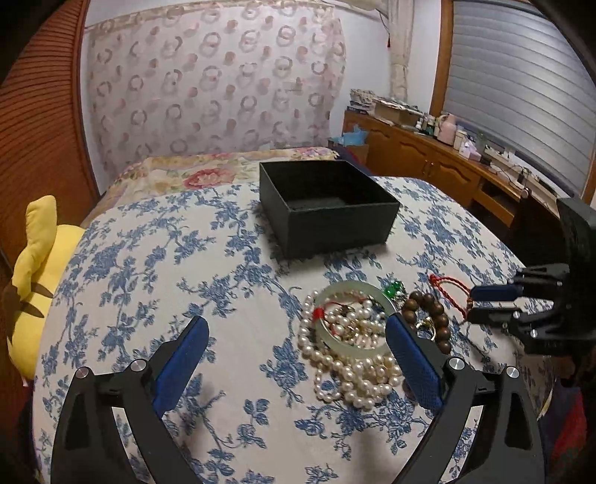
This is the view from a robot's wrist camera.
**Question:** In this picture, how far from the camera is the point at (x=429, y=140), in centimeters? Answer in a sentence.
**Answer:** Looking through the camera, the point at (x=429, y=140) is about 128.3 cm away.

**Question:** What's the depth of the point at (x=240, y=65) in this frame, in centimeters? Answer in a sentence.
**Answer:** The camera sees the point at (x=240, y=65) at a depth of 138.5 cm.

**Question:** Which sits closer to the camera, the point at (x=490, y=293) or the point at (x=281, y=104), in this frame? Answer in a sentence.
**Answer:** Comparing how far the point at (x=490, y=293) and the point at (x=281, y=104) are from the camera, the nearer is the point at (x=490, y=293).

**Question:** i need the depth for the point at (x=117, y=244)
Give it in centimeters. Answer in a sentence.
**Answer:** The camera sees the point at (x=117, y=244) at a depth of 22.3 cm.

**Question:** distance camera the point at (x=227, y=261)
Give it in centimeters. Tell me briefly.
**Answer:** The point at (x=227, y=261) sits 22.0 cm from the camera.

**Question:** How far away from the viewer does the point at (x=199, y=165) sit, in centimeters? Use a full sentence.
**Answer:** The distance between the camera and the point at (x=199, y=165) comes out to 112.7 cm.

